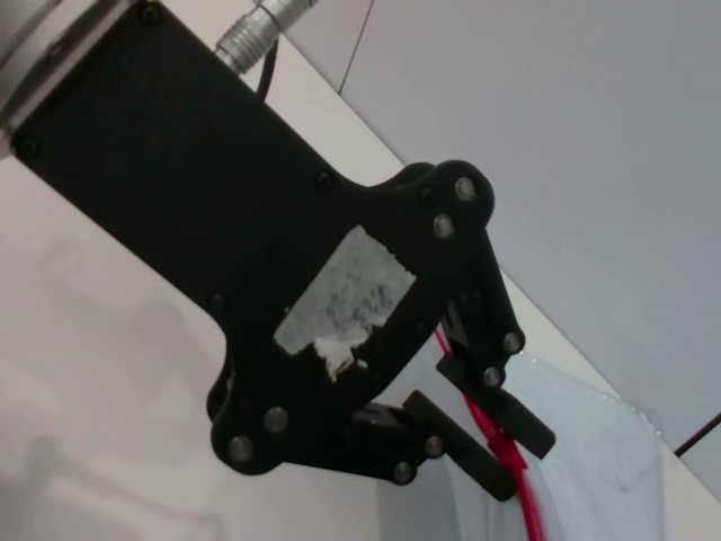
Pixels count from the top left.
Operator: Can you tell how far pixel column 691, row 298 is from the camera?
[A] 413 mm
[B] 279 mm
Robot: A
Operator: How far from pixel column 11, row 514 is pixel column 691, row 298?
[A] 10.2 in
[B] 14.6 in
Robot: B
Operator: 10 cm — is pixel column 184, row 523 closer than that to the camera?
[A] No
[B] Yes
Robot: A
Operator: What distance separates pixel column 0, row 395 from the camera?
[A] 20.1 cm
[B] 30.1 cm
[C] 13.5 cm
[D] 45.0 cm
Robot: B
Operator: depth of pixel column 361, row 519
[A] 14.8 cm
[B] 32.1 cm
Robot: B
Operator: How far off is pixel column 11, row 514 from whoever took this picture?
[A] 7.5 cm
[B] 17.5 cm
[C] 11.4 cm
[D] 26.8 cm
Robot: D
